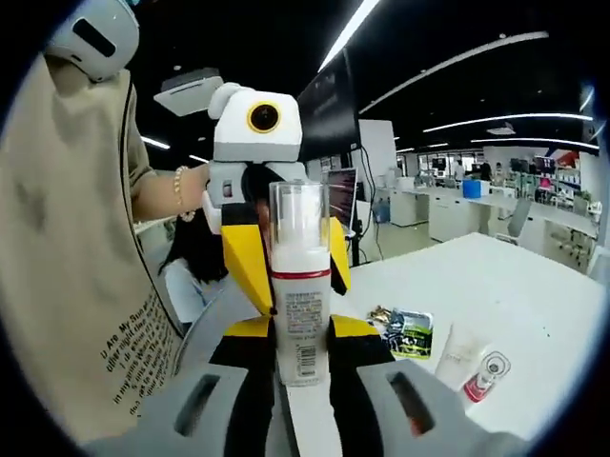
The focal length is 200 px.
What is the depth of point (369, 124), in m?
4.08
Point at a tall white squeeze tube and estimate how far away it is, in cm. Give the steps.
Location: (299, 204)
Opposite edges: (273, 284), (330, 283)
Size in pixels = √((330 − 273)² + (284 − 283)²) = 57 px
True size ≈ 2.5 cm
Depth = focal length × true size / size in pixels = 200 × 2.5 / 57 = 8.8 cm
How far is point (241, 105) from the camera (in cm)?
13.4
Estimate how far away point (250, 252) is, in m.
0.10
